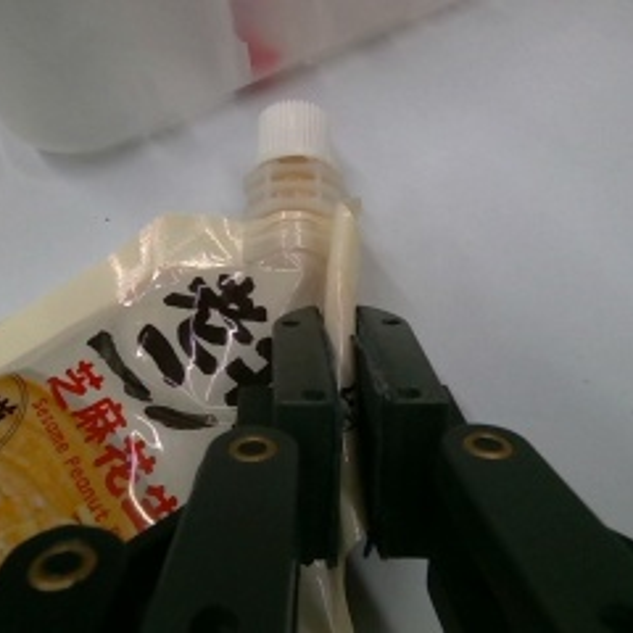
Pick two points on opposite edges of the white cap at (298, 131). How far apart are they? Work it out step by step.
Physical span ≈ 1.4 cm
Edges: (257, 131), (325, 131)
Span in pixels = 325 - 257 = 68 px
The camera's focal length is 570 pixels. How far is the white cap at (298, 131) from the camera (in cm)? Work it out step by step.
Depth = focal length × physical span / span in pixels = 570 × 1.4 / 68 = 11.7 cm
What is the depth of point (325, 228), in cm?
10.5
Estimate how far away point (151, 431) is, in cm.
10.0
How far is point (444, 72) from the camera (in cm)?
15.9
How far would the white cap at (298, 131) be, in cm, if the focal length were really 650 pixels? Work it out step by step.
Depth = focal length × physical span / span in pixels = 650 × 1.4 / 68 = 13.4 cm
